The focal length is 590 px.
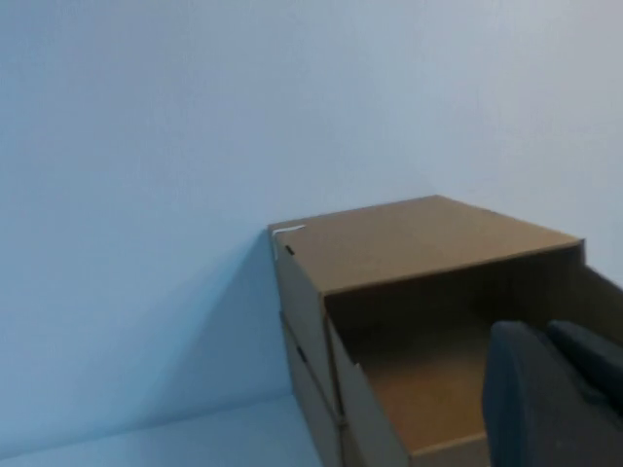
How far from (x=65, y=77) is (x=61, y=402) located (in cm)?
39.5

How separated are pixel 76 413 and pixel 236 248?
29.2cm

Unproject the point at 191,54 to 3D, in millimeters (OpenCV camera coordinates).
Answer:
(-131, -197, 637)

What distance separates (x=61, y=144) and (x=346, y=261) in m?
0.330

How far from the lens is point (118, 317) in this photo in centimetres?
71.8

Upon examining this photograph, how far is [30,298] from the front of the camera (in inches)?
27.00

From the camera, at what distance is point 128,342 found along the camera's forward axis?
733 mm

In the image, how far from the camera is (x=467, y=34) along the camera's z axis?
0.700 meters

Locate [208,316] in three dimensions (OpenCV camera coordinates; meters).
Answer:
(-0.132, 0.098, 0.745)

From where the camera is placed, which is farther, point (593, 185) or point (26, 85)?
point (593, 185)

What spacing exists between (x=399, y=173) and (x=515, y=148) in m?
0.159

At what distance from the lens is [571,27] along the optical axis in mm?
728

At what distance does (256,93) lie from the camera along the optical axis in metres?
0.664

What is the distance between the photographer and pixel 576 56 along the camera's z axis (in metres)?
0.743

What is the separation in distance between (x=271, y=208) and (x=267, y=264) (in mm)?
72

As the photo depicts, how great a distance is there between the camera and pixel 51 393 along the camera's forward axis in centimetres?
73.5

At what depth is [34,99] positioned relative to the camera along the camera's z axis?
61.8 centimetres

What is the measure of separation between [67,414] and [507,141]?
65.5 centimetres

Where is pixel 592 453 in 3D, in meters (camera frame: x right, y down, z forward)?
(0.032, 0.025, 0.070)
